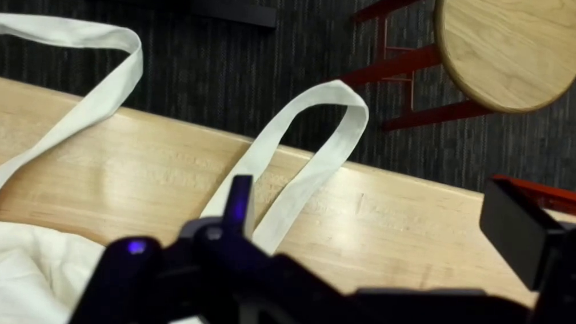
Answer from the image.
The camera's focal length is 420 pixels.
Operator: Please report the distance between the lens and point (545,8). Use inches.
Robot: 31.5 inches from the camera.
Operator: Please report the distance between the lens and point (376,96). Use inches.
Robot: 55.1 inches from the camera.
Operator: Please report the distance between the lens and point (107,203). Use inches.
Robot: 13.6 inches from the camera.
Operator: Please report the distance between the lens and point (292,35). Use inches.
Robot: 51.5 inches from the camera.
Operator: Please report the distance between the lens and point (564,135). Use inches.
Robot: 62.6 inches from the camera.
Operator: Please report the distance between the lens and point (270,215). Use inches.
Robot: 14.1 inches from the camera.
